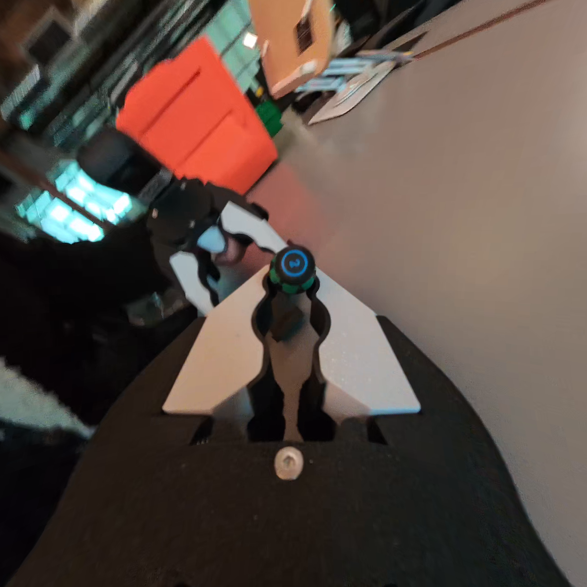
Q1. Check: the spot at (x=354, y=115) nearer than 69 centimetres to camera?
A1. yes

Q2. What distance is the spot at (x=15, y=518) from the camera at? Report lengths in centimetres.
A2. The depth is 19.3 centimetres.

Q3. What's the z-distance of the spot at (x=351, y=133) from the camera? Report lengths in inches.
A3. 17.1 inches.

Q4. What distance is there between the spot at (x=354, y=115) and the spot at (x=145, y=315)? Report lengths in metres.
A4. ~2.600 metres

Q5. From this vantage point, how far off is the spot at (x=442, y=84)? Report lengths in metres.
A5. Close to 0.327 metres.

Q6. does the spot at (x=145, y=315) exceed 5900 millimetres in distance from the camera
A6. no

